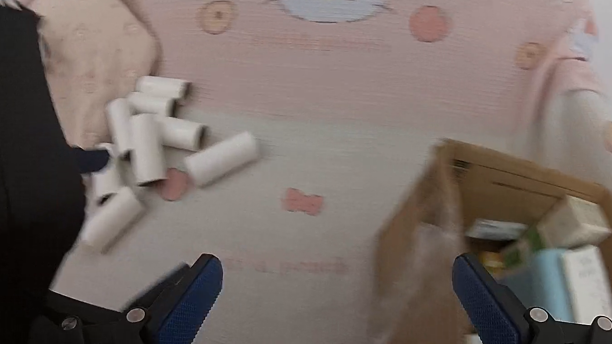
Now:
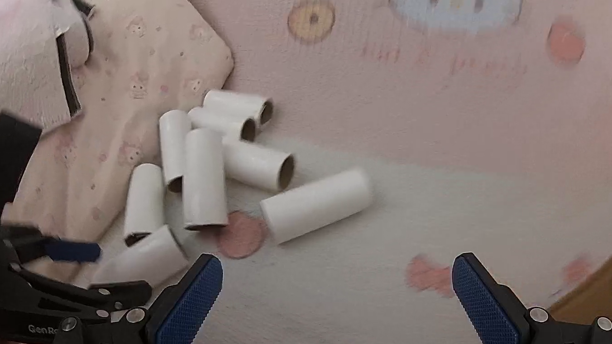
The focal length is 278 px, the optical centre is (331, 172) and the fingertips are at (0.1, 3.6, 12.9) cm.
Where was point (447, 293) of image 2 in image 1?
[313, 212]
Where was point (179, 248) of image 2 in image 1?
[137, 199]
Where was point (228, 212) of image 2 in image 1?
[165, 170]
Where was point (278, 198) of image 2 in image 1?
[197, 156]
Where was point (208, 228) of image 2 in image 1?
[153, 183]
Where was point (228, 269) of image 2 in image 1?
[168, 207]
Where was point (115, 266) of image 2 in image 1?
[97, 222]
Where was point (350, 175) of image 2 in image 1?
[243, 136]
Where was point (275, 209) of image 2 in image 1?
[195, 164]
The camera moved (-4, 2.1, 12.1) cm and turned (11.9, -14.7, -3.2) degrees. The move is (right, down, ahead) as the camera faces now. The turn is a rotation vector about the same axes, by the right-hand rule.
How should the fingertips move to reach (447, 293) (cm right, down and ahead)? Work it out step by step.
Same point in image 1: (313, 212)
Lens distortion: too large to triangulate
Estimated depth: about 20.0 cm
Right of the camera: about 9.7 cm
Down from the camera: about 10.0 cm
From the fingertips = (right, down, depth) - fingertips = (9.7, 10.0, 20.0) - (0.1, 3.6, 12.9) = (9.6, 6.4, 7.1) cm
Between the fingers? no
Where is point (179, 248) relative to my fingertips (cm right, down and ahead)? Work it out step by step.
Same point in image 1: (137, 199)
Lens distortion: too large to triangulate
Estimated depth: about 22.0 cm
Right of the camera: about -13.9 cm
Down from the camera: about 7.0 cm
From the fingertips = (right, down, depth) - fingertips = (-13.9, 7.0, 22.0) - (0.1, 3.6, 12.9) = (-14.0, 3.4, 9.1) cm
Between the fingers? no
